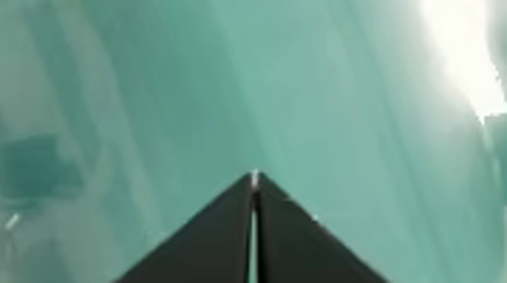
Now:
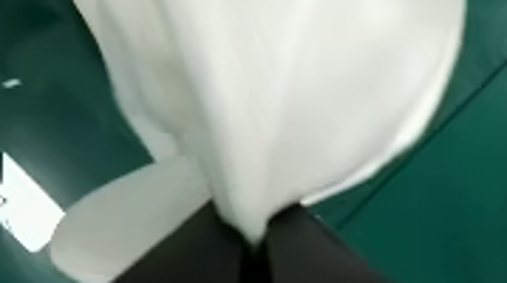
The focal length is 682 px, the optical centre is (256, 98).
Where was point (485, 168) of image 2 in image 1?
out of view
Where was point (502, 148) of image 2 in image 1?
out of view
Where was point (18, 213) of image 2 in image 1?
out of view
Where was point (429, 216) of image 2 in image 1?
out of view
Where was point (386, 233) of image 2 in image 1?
out of view
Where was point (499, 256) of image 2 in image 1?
out of view
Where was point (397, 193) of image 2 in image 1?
out of view
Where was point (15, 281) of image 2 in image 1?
out of view
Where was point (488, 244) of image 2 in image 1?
out of view
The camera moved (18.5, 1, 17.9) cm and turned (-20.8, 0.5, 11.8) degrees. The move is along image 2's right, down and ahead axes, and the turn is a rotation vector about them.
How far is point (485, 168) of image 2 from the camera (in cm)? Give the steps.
In image 1: out of view, so can't triangulate
Depth by eye ≈ 45.1 cm
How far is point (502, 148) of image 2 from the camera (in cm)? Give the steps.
In image 1: out of view, so can't triangulate
Depth by eye ≈ 45.3 cm
